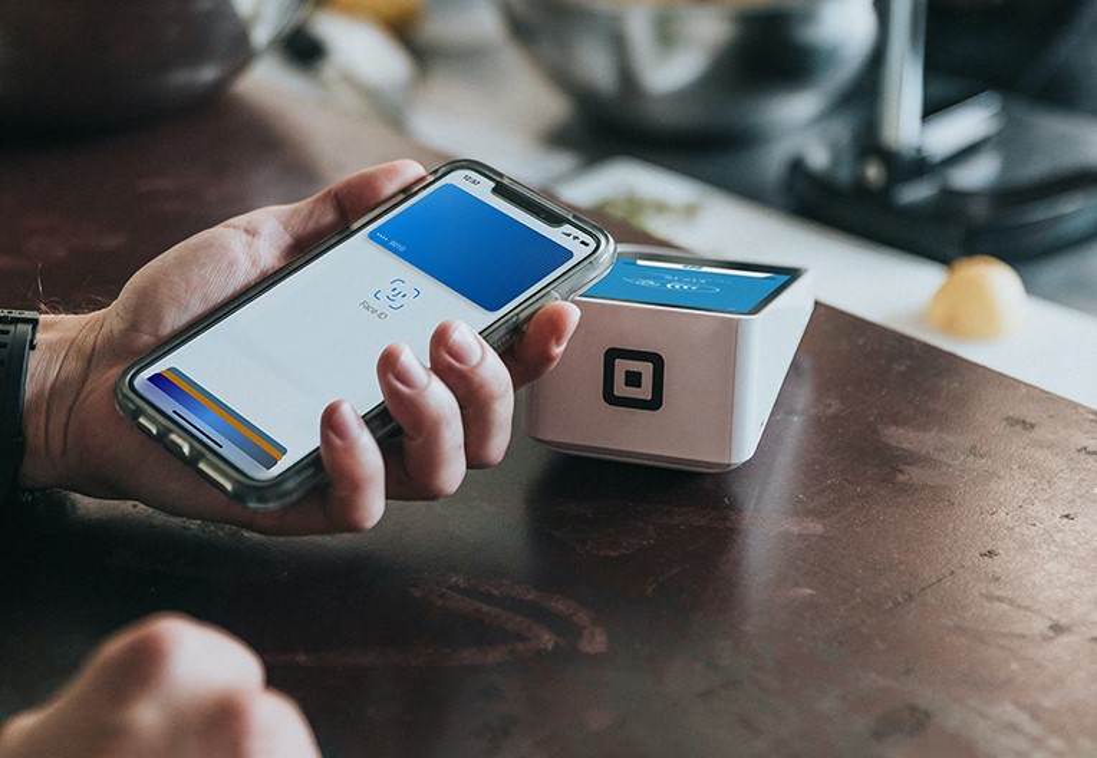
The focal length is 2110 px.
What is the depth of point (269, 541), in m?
0.695
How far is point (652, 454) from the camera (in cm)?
72.1
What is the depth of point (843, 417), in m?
0.761
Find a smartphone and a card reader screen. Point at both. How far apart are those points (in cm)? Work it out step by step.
Smartphone: at (348, 325), depth ≈ 71.3 cm
Card reader screen: at (689, 284), depth ≈ 73.0 cm
Offset across the image ≈ 11.7 cm
Depth offset = 73.0 − 71.3 = 1.7 cm
Distance = √(offset across the image² + depth offset²) = √(11.7² + 1.7²) = 11.8 cm
